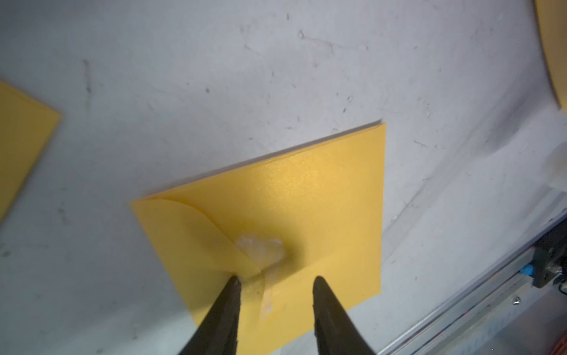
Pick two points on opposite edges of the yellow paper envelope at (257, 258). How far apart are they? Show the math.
Actual size ≈ 11.1 cm
Edge pixels: (175, 285), (382, 220)
Apparent size = √((382 − 175)² + (285 − 220)²) = 217 px
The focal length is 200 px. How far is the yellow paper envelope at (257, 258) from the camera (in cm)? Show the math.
Distance from the camera = focal length × actual size ÷ apparent size = 200 × 11.1 ÷ 217 = 10.2 cm
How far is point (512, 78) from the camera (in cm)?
11.5
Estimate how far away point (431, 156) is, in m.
0.112
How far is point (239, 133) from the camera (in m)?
0.076
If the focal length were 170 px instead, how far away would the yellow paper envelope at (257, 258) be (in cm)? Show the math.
Distance from the camera = focal length × actual size ÷ apparent size = 170 × 11.1 ÷ 217 = 8.7 cm
